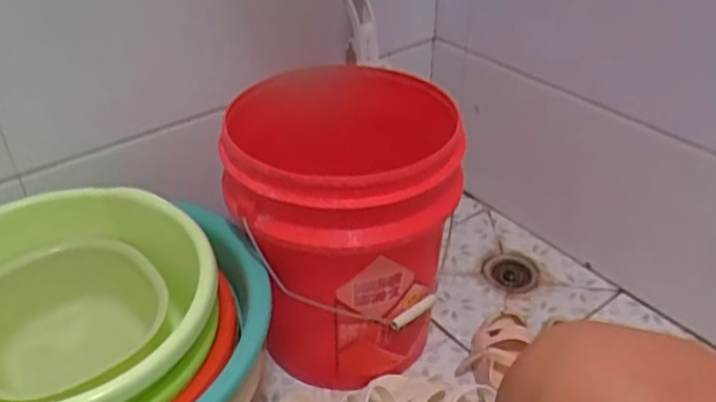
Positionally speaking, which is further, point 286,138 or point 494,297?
point 494,297

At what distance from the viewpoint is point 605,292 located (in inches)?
44.58

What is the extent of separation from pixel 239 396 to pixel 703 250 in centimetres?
70.4

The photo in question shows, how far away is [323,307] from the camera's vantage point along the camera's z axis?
2.691 feet

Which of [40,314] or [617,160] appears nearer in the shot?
[40,314]

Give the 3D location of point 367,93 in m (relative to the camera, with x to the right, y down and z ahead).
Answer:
(0.013, -0.147, 0.873)

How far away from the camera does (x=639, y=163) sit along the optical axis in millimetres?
1099

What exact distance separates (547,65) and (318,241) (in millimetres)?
538

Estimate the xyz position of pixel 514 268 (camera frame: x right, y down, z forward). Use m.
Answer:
(0.296, 0.128, 1.214)

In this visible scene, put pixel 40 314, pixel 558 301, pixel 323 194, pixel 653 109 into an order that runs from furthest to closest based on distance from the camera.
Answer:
pixel 558 301, pixel 653 109, pixel 40 314, pixel 323 194

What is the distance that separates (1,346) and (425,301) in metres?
0.571

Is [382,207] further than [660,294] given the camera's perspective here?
No

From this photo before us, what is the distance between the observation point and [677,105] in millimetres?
950

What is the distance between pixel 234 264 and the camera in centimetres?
85.5

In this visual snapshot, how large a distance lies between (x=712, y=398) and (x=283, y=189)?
501 mm

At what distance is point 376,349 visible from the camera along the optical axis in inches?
35.59

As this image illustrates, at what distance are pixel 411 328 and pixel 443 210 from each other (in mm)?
179

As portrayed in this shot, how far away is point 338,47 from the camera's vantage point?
1.153m

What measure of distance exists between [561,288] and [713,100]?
398 millimetres

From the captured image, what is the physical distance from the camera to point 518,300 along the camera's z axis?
113.7cm

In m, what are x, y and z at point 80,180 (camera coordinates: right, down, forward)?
(-0.397, -0.029, 0.911)

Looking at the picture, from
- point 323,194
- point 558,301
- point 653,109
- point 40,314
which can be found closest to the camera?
point 323,194

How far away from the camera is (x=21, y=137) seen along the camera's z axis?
86.9 centimetres
